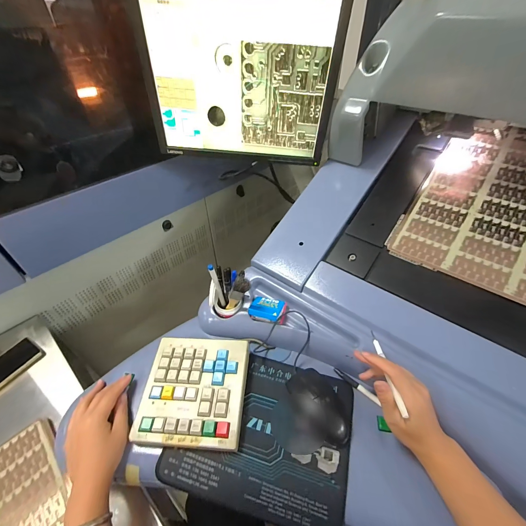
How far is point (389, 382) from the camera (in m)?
0.36
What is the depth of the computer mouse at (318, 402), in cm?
41.6
